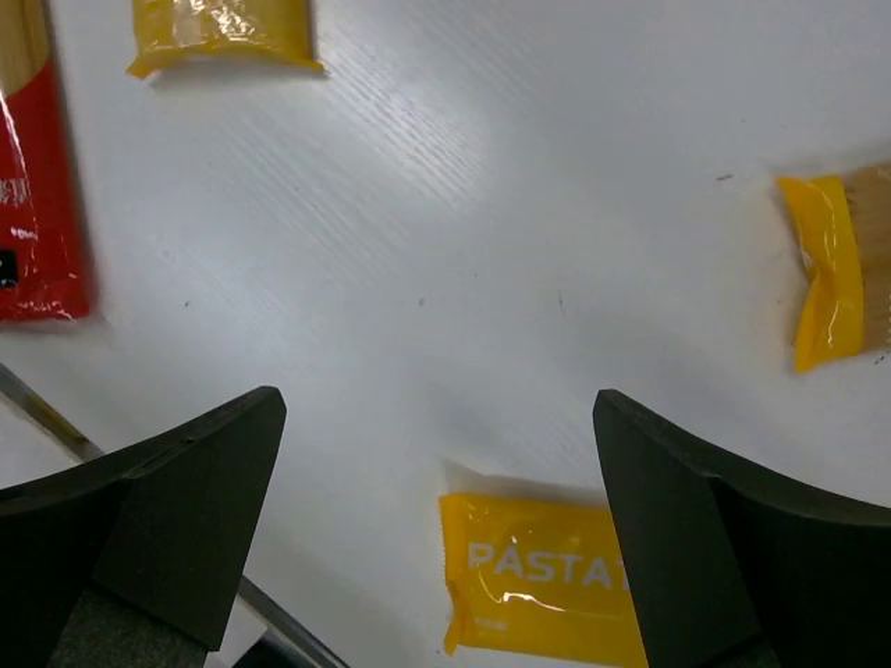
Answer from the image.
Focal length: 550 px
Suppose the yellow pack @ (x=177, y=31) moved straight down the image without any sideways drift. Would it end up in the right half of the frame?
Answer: no
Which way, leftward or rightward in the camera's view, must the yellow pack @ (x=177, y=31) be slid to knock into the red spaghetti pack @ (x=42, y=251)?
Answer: leftward
